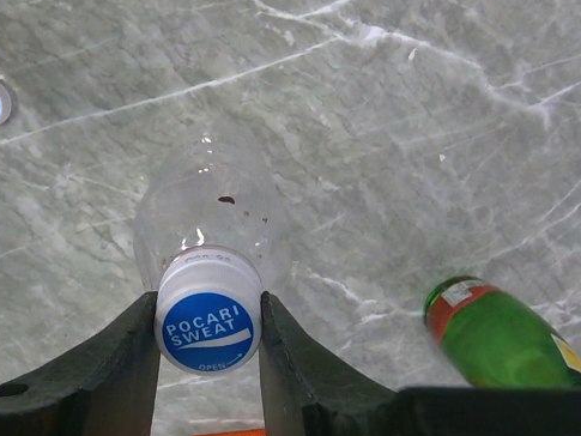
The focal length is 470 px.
Query: Is the green bottle at (497, 341) farther from the right or left edge of the photo?
Result: Left.
Query: After the wrist spins the camera half a turn around its viewing axis, where would the blue-and-white cap at (210, 291) be relative to the green bottle at (497, 341): left or right?
Result: Right.
